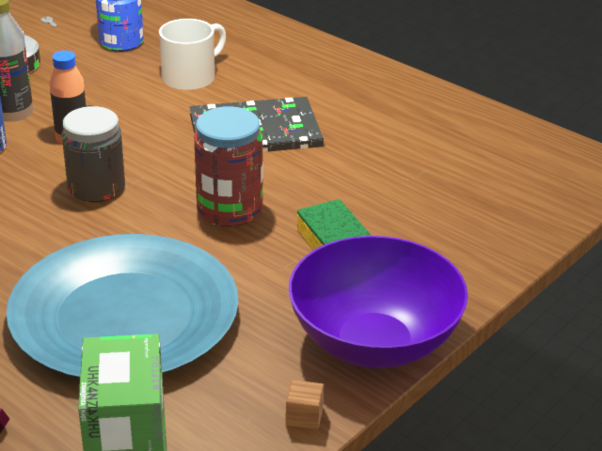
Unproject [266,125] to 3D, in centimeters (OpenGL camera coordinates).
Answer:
(-4.8, 14.1, -177.7)

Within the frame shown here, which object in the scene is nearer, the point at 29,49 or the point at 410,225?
the point at 410,225

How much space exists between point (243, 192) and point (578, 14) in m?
2.599

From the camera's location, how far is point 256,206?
1596mm

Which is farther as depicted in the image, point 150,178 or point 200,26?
point 200,26

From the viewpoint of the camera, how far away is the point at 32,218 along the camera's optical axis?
1.608m

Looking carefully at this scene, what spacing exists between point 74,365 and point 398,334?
14.24 inches

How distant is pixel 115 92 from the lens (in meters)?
1.872

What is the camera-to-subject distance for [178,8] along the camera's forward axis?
2.102m

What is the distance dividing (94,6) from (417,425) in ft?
3.292

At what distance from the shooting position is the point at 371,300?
1.469 m

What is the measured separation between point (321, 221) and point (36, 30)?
72.2 centimetres

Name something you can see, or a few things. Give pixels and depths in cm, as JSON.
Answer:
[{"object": "mug", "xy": [189, 53], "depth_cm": 184.7}, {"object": "plate", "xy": [122, 299], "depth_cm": 147.2}]

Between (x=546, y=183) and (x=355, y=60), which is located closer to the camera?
(x=546, y=183)

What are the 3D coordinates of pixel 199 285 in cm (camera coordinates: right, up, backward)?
(-11.9, -7.0, -148.6)

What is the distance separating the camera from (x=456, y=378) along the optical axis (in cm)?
255.6

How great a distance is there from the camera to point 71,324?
56.44 inches

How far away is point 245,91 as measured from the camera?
188.1 cm
